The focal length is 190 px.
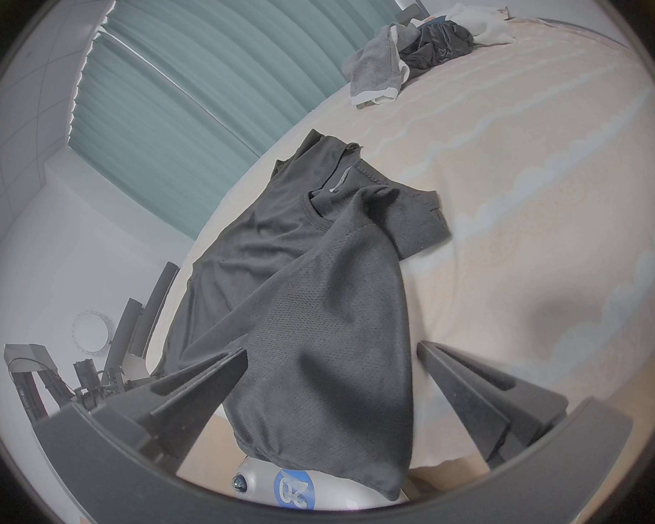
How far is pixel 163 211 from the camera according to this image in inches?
73.79

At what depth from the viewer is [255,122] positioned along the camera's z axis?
1296 mm

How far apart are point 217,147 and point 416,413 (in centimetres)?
207.9

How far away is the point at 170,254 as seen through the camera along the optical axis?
6.515ft

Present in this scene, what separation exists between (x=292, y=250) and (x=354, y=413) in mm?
136

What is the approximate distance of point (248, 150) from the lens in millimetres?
1490

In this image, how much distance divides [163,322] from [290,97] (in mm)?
1705

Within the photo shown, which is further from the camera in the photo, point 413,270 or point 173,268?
point 173,268

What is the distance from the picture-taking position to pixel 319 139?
316mm

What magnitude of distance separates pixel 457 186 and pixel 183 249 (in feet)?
9.543

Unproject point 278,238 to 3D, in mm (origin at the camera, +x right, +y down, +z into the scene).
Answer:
(-54, -25, 199)

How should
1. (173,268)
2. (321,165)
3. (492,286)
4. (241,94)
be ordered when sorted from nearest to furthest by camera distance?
(492,286), (321,165), (241,94), (173,268)

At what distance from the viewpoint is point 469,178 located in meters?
0.095

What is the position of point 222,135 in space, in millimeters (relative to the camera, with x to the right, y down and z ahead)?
(-949, -1136, 1341)

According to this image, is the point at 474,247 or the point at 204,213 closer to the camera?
the point at 474,247

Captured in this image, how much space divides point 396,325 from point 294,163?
301 mm

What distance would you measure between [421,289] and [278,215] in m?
0.191

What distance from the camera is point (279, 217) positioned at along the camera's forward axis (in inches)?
8.71

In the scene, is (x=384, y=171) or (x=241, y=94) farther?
(x=241, y=94)

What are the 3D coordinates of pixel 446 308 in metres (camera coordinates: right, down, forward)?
(0.054, 0.022, 0.076)

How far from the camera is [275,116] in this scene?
1274mm

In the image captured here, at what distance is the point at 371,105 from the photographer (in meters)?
0.296

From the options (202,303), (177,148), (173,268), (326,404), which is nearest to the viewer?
(326,404)
